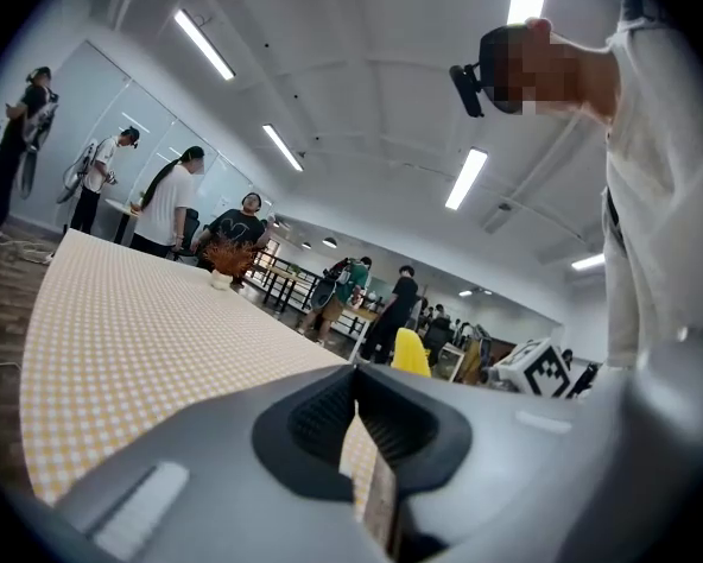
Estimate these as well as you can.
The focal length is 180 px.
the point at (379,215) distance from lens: 154.6 in
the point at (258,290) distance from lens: 158.9 in
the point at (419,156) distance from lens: 106.8 in
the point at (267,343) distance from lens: 21.1 in
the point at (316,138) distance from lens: 125.6 in
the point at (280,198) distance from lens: 177.9 in
